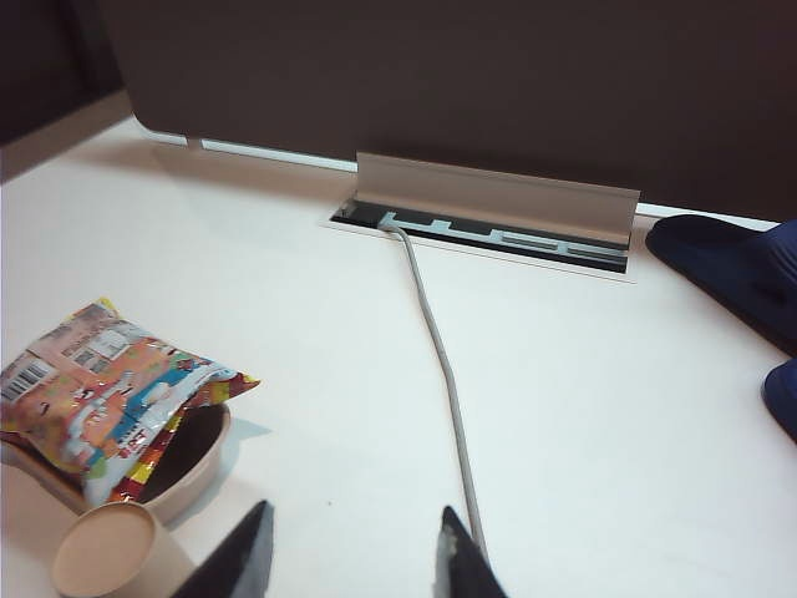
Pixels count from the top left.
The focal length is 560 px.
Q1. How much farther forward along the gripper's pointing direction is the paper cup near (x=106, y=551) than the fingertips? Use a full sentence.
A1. Along where the gripper points, the separation between its tips and the paper cup near (x=106, y=551) is 0.117 meters.

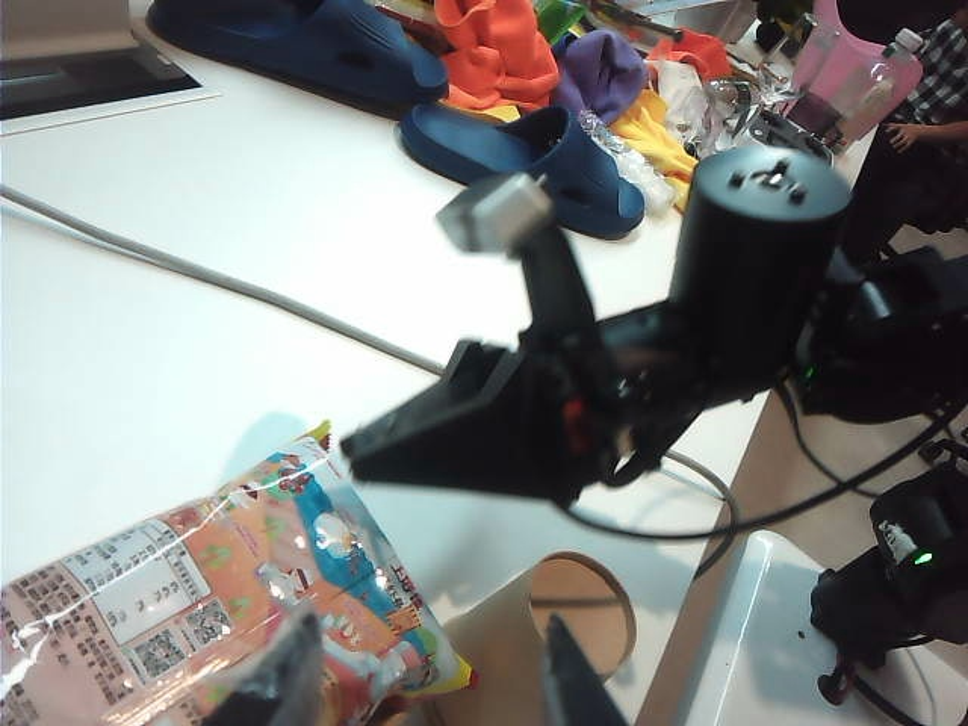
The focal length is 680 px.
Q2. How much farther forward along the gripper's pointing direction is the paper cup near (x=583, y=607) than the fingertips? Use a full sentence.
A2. Along where the gripper points, the separation between its tips and the paper cup near (x=583, y=607) is 0.146 meters.

